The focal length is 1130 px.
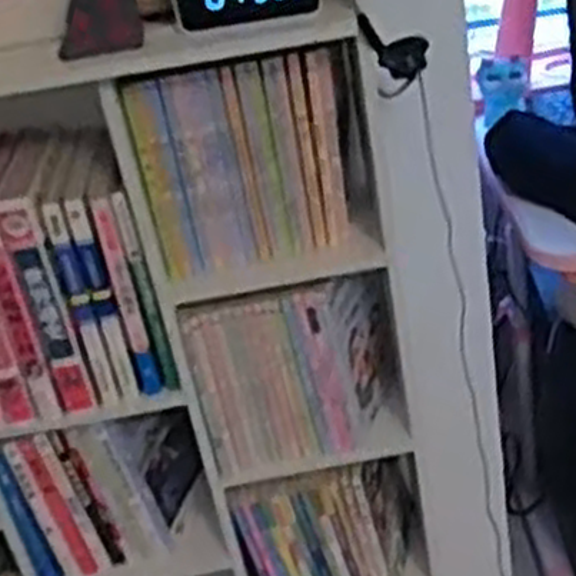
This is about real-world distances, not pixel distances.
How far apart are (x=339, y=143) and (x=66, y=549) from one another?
23.21 inches

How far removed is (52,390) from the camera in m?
1.209

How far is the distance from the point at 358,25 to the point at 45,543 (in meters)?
0.708

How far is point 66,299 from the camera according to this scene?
1.170m

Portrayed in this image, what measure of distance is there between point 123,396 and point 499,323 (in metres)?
0.830

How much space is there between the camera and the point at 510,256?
1818 mm

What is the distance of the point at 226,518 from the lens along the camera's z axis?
1330 millimetres

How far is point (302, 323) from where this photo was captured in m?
1.222

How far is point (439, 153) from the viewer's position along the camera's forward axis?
122.1 centimetres

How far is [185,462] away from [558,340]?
0.660 meters

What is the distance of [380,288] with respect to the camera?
4.165 ft

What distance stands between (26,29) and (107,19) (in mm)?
120

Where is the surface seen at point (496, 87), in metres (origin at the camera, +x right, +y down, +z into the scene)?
(0.313, -0.300, 1.680)

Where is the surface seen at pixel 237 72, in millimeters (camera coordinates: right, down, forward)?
(-46, -205, 1095)

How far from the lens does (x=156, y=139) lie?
44.03 inches

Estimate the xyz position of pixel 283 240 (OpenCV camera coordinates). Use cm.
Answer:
(-0.3, -4.8, 117.8)

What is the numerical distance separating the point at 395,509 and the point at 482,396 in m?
0.192

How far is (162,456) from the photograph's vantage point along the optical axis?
136.3cm
